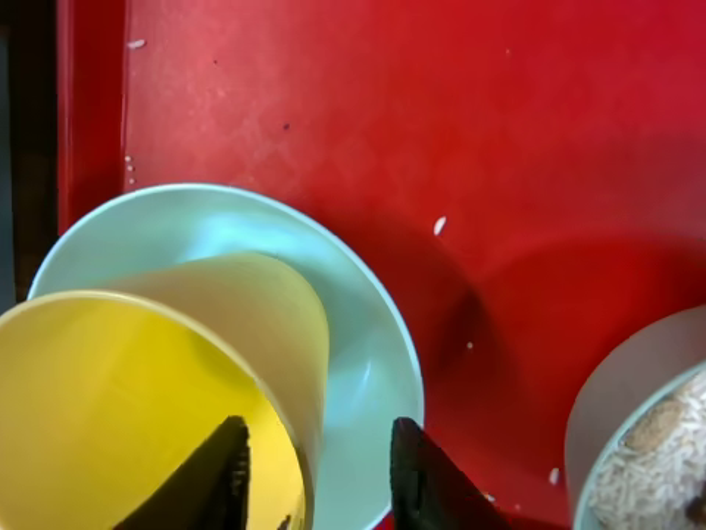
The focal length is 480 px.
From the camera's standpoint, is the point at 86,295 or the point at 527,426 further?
the point at 527,426

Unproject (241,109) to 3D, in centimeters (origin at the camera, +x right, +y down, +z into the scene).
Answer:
(-3.8, -5.2, 15.9)

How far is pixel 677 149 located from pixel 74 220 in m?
0.194

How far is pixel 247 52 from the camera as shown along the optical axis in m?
0.154

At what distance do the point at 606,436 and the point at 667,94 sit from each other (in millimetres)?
100

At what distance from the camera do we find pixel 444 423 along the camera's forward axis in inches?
6.94

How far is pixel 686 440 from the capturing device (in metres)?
0.157

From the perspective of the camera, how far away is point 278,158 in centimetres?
16.1

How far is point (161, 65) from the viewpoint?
15.8cm

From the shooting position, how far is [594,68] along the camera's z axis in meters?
0.145

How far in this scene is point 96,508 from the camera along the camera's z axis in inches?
4.47

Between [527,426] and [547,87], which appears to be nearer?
[547,87]

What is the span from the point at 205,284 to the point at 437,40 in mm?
103

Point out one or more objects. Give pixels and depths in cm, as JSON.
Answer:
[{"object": "yellow cup", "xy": [118, 398], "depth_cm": 13.0}, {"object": "pale blue-green bowl", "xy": [359, 339], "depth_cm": 16.5}]

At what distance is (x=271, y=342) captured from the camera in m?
0.098

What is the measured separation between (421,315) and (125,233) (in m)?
0.100

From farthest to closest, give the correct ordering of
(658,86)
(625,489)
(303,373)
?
(625,489), (658,86), (303,373)

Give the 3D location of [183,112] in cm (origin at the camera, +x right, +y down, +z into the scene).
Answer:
(-5.9, -5.3, 16.1)
